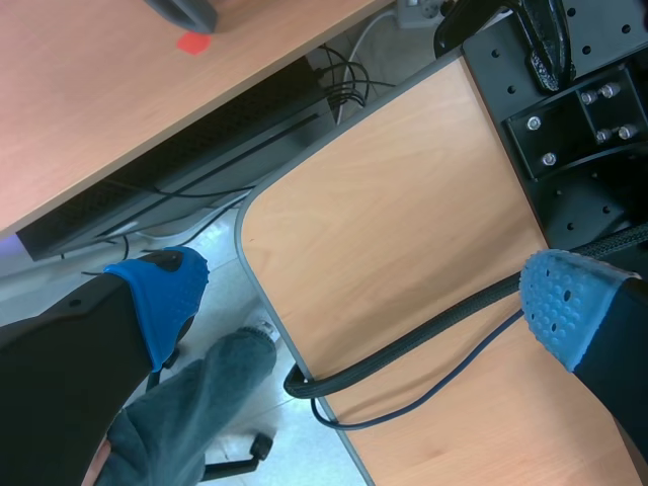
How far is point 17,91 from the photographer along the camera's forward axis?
34.9cm

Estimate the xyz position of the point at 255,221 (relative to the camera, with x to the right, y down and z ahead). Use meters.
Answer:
(-0.062, -0.026, 0.346)

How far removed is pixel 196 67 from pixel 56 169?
16.3 centimetres

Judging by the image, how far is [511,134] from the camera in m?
0.304

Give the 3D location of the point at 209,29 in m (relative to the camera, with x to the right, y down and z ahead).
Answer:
(-0.096, -0.179, 0.320)

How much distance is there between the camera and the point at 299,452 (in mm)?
1230

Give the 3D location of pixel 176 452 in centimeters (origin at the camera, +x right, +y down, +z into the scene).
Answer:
(-28.1, 37.7, 73.7)

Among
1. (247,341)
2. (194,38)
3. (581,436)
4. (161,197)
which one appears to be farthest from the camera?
(247,341)

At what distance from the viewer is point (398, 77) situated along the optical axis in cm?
97.0

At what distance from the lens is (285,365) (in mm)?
1169

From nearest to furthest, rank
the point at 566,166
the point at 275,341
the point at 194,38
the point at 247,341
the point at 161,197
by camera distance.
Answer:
the point at 566,166 < the point at 194,38 < the point at 161,197 < the point at 247,341 < the point at 275,341

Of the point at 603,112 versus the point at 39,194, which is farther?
the point at 39,194

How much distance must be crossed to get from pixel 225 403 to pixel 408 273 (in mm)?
691

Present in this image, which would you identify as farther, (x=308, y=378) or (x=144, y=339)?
(x=308, y=378)

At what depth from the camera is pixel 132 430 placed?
68.1 centimetres

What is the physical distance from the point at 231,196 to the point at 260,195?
746 millimetres

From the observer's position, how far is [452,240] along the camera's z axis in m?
0.337

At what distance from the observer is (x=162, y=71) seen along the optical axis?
1.112ft

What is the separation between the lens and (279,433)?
48.01 inches

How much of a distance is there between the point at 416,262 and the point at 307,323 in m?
0.112

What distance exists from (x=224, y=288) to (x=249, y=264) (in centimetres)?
80.1

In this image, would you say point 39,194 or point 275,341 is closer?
point 39,194

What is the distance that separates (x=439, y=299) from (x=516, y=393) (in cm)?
11.4
